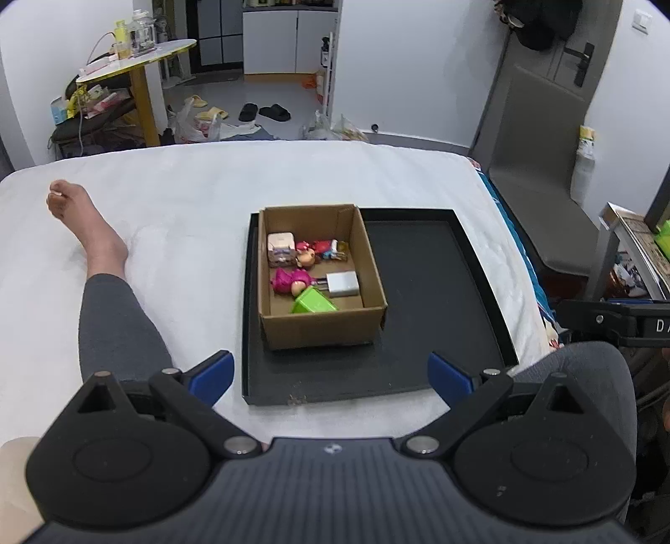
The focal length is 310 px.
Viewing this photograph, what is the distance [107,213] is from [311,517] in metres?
0.828

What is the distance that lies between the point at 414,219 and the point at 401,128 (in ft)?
4.467

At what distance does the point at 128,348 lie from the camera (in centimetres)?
33.7

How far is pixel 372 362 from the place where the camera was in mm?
444

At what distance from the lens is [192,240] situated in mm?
572

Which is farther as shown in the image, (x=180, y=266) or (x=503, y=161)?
(x=503, y=161)

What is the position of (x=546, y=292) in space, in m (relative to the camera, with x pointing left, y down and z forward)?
(-0.643, 0.031, 0.777)

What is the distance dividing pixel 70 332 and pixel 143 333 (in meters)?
0.219

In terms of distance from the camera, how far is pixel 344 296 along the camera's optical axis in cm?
49.0

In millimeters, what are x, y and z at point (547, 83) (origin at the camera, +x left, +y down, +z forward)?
(-718, -659, 692)

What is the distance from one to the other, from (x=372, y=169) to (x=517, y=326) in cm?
51.3

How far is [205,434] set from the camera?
6.1 centimetres

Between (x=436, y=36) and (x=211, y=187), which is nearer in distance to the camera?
(x=211, y=187)

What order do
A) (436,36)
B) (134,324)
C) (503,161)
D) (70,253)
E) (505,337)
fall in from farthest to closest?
(436,36) > (503,161) > (70,253) > (505,337) > (134,324)

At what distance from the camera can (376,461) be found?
0.177ft

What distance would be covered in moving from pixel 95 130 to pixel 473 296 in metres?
1.683

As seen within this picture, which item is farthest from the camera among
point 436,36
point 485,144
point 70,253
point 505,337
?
point 485,144

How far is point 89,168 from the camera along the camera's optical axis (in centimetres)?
74.2

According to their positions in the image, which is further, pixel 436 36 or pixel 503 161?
pixel 436 36

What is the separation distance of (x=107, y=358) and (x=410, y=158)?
0.832 metres

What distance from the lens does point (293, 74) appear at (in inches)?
94.20

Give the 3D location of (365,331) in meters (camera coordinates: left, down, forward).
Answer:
(-0.045, 0.066, 0.413)

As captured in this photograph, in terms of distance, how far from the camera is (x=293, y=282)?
1.544 ft
